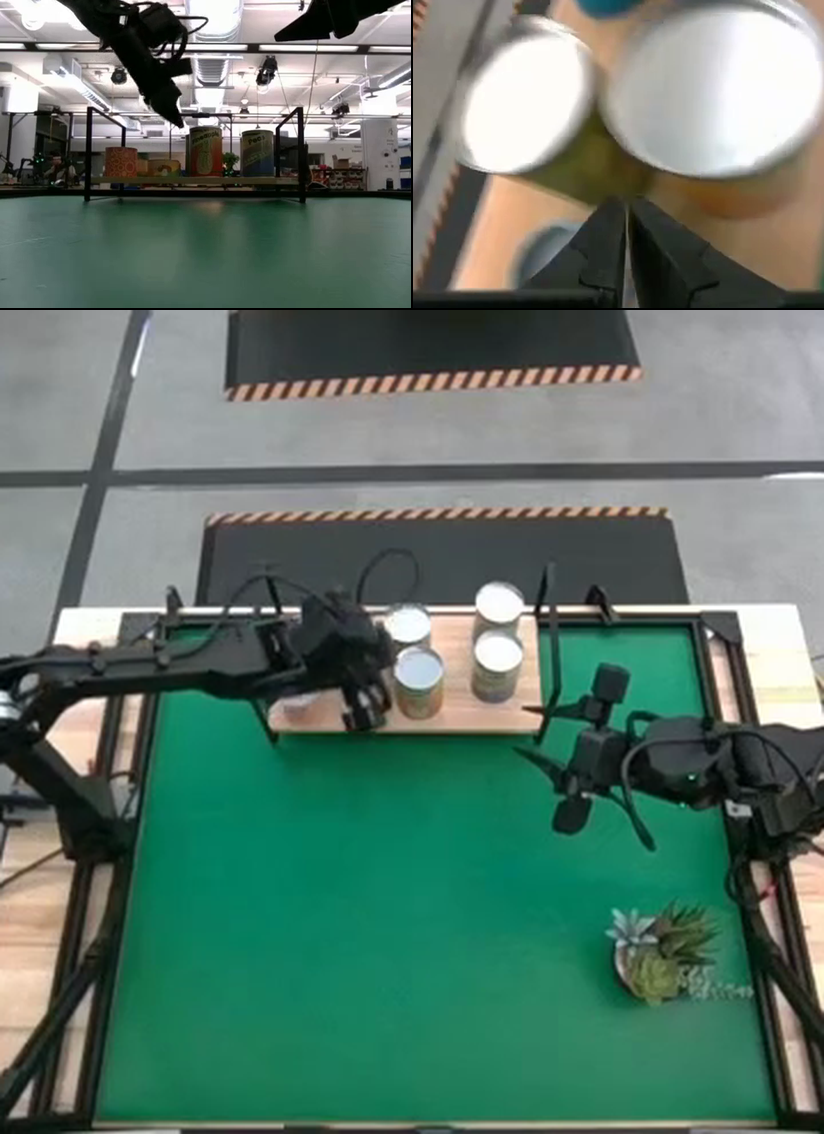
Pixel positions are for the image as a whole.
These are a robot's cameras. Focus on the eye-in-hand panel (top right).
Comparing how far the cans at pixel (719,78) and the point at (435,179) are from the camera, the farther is the point at (435,179).
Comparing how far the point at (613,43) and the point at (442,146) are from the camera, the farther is the point at (442,146).
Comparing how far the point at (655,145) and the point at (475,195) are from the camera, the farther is the point at (475,195).
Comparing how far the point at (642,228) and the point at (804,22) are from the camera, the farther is the point at (804,22).
